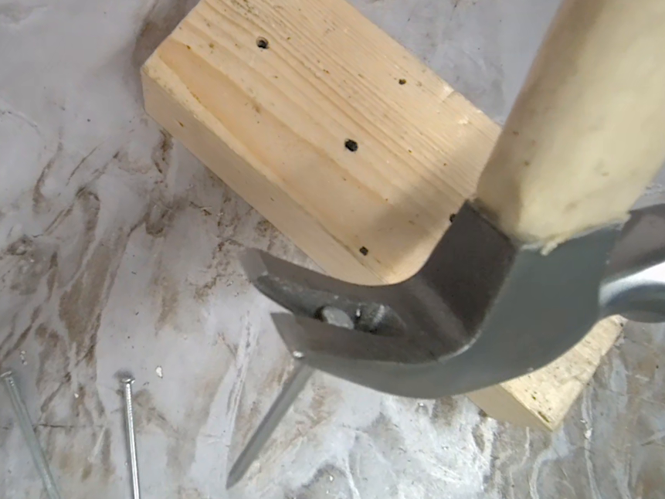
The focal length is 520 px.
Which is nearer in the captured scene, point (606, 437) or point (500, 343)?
point (500, 343)

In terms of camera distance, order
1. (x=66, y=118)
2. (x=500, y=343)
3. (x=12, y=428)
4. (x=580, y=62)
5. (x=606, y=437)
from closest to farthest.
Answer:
(x=580, y=62) < (x=500, y=343) < (x=12, y=428) < (x=66, y=118) < (x=606, y=437)

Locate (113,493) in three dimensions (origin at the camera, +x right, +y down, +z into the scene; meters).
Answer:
(-0.089, 0.094, 0.197)

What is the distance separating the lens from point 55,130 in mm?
213

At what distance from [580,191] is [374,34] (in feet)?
0.42

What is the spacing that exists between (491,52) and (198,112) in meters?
0.16

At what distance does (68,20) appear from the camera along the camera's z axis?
0.22 metres

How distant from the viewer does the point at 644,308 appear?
158mm

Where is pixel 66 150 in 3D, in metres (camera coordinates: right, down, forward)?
(-0.120, -0.042, 0.213)

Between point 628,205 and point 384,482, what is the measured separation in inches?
5.90

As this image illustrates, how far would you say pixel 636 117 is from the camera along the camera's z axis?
11.2 cm

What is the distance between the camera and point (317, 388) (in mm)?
231

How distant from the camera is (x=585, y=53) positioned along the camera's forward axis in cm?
10.7

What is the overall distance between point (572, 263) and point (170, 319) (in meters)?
0.15

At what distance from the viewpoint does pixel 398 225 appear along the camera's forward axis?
0.21 metres

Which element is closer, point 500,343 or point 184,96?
point 500,343

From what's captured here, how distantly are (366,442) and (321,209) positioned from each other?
97 mm

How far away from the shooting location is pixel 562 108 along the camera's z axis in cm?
11.1

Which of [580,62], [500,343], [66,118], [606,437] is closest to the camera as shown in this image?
[580,62]

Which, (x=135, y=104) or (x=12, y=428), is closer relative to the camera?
(x=12, y=428)

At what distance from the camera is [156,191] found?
0.731ft

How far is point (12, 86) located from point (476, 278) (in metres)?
0.21

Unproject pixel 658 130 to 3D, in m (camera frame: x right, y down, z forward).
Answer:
(0.056, -0.020, 0.115)
